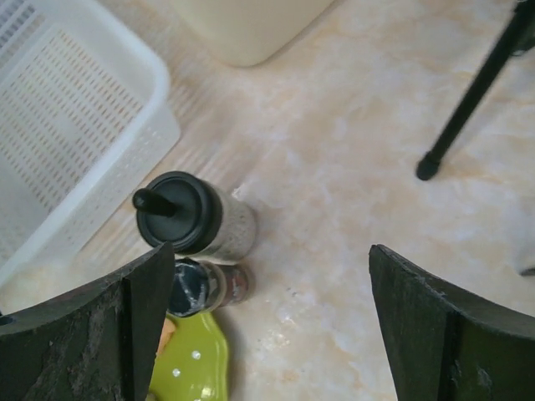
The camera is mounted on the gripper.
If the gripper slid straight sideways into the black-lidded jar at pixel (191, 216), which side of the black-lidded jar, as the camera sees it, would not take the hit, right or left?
Left

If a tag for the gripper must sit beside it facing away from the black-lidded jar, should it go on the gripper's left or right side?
Right

